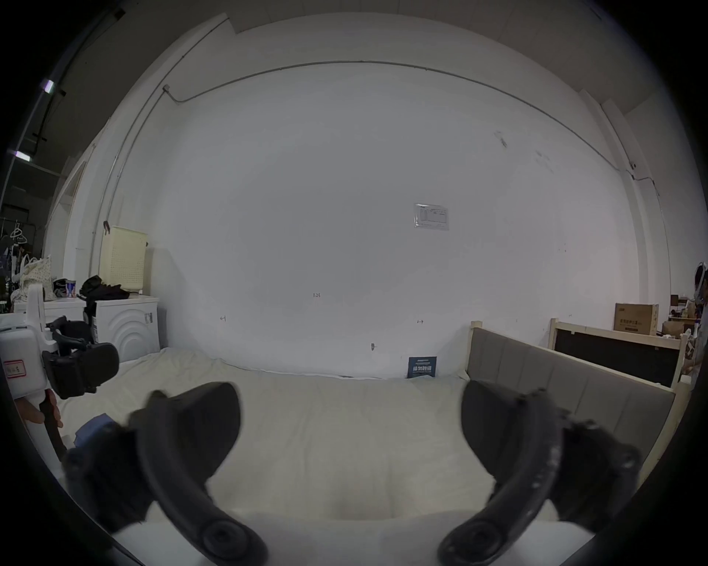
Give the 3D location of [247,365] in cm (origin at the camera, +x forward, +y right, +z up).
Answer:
(119.7, -70.1, -53.9)

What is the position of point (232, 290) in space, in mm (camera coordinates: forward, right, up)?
(1220, -795, -45)

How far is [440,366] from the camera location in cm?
117.7

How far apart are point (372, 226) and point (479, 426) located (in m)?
1.22

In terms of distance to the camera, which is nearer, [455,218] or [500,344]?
[500,344]

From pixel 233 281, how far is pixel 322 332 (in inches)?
26.38

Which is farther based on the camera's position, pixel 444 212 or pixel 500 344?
pixel 444 212

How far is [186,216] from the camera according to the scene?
1.25 meters

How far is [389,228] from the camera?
1.21m

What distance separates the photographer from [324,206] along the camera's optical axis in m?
1.22

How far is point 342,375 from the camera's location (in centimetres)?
118.6

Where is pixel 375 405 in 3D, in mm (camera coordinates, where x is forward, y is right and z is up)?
(805, 93, -529)

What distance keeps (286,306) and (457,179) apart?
1.40 metres

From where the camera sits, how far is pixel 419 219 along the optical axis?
1.21 m

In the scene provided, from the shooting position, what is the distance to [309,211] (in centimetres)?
122.4

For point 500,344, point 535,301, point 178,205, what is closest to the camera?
point 500,344

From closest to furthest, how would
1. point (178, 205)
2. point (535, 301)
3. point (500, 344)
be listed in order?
point (500, 344) < point (535, 301) < point (178, 205)

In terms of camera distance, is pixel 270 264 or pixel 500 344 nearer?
pixel 500 344

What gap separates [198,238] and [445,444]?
1827 mm

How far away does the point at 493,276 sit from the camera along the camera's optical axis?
3.905ft

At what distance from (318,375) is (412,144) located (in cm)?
163.1

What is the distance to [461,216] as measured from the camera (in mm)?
1206

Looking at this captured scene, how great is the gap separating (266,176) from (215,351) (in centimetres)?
126.7
